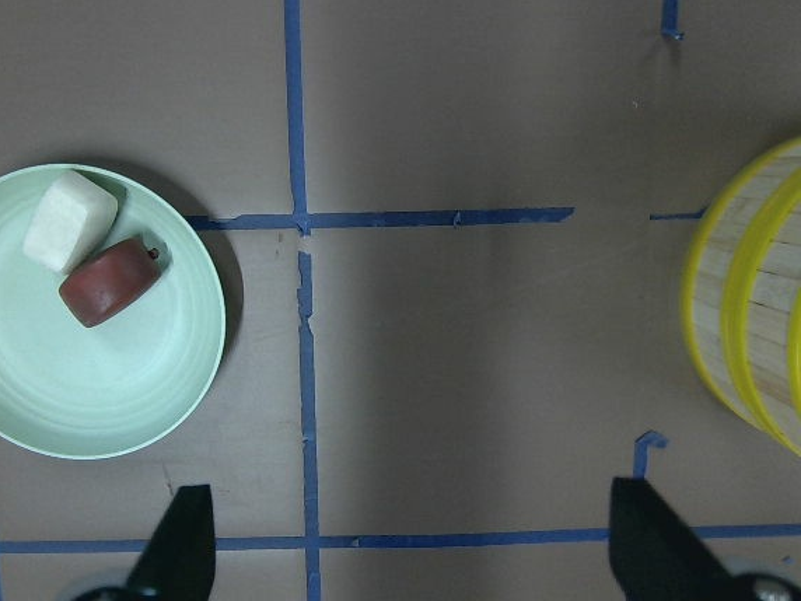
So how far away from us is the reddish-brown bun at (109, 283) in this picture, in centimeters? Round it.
Roughly 40 centimeters
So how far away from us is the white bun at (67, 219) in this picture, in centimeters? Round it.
Roughly 39 centimeters
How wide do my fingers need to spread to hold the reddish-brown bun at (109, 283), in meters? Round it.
Roughly 0.04 meters
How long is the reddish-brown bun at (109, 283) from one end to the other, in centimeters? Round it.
Roughly 6 centimeters
